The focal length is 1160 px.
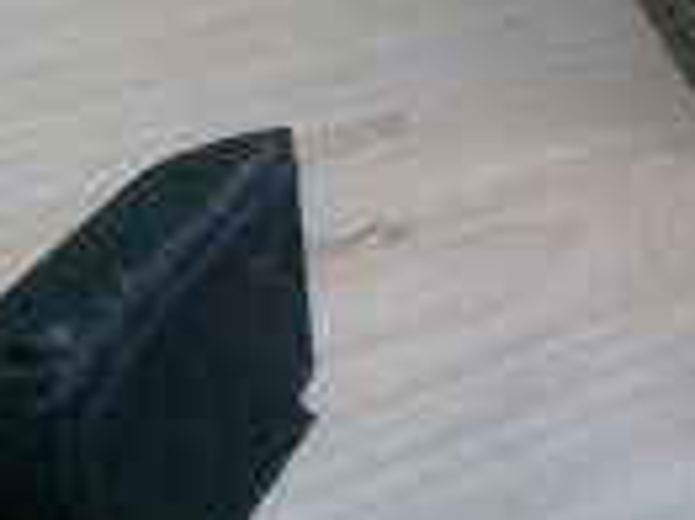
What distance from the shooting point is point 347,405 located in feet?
0.651

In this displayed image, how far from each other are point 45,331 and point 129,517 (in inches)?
0.50

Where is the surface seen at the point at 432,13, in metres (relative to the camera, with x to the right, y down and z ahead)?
(0.018, -0.054, 0.254)

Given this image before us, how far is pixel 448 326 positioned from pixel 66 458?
13.5cm

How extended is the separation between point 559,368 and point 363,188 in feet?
0.181

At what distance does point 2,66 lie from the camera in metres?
0.264

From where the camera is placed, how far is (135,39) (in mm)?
262

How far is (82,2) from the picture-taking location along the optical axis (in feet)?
0.894

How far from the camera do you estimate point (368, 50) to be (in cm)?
25.0

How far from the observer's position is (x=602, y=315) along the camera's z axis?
19.9cm

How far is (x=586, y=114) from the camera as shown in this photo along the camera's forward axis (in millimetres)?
228

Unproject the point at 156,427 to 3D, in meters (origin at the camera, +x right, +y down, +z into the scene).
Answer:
(-0.011, 0.010, 0.081)

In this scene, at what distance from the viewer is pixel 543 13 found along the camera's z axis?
24.9 centimetres

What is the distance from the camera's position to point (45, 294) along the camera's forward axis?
0.265 ft

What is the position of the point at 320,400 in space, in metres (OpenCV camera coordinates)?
(-0.003, 0.023, 0.200)

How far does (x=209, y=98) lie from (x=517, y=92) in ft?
0.206
